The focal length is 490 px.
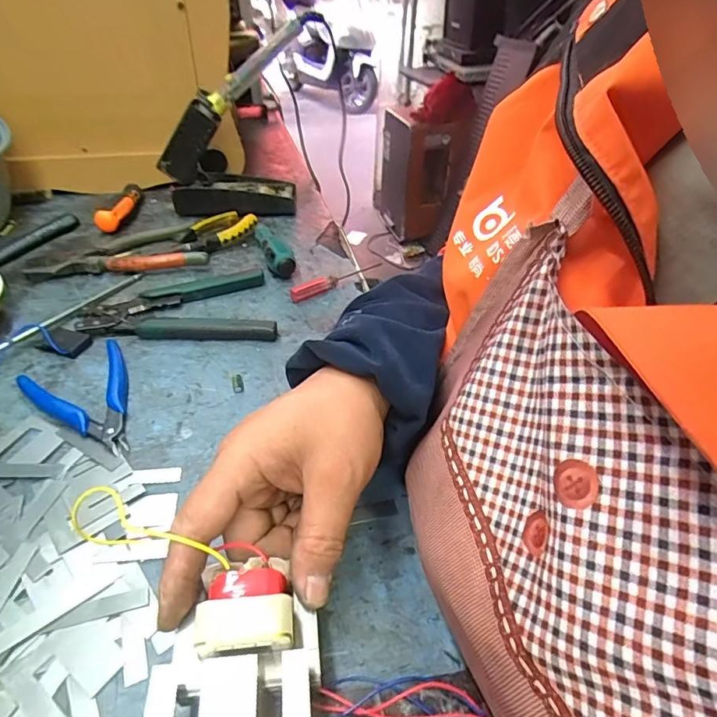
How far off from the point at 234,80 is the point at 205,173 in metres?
0.128

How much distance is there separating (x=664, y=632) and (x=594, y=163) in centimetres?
15.1

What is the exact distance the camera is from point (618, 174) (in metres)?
0.169

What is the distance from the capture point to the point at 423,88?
259.0cm

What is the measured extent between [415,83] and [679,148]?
2.705 metres

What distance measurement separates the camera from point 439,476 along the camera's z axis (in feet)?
0.801

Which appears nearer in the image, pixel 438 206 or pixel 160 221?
pixel 160 221

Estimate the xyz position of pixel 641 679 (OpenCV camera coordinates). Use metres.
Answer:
(0.083, 0.095, 0.145)

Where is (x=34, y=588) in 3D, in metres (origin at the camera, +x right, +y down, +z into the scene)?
(-0.185, 0.131, 0.275)

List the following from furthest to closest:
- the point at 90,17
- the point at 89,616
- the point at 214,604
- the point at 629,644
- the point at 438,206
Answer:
the point at 438,206 → the point at 90,17 → the point at 89,616 → the point at 214,604 → the point at 629,644

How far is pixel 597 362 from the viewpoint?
0.574 ft

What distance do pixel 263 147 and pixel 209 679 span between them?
914 mm

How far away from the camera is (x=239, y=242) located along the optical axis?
602mm

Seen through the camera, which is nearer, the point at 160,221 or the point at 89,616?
the point at 89,616

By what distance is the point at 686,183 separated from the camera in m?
0.181

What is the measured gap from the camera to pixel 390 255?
7.805ft

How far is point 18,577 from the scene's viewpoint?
277 millimetres

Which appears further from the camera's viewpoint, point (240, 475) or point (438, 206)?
point (438, 206)

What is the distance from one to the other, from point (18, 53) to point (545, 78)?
584mm

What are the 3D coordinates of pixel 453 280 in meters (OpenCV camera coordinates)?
(0.056, -0.046, 0.288)

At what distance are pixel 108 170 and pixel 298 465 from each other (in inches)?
27.58

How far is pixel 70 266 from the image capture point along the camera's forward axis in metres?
0.525

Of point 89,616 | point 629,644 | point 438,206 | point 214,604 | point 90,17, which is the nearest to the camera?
point 629,644
